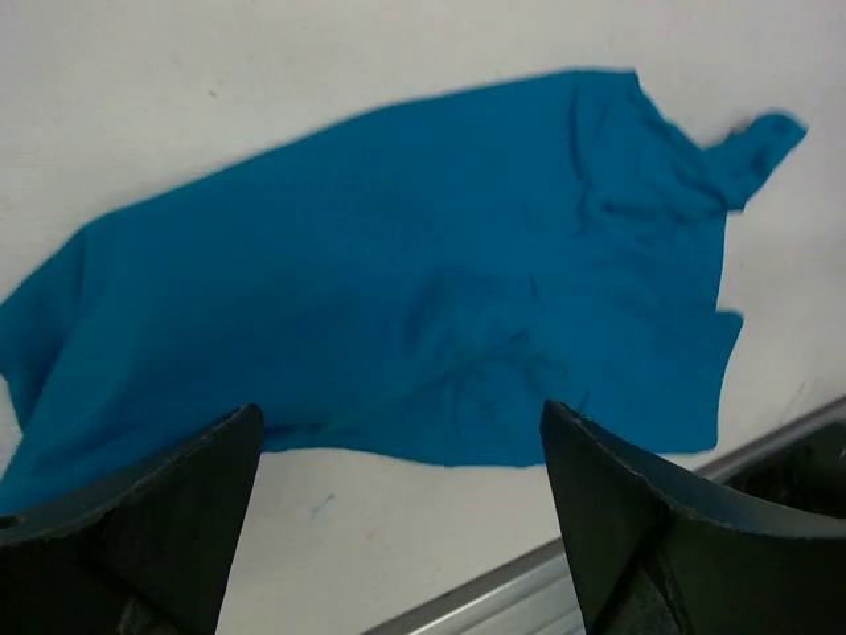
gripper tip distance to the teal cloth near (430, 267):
153 mm
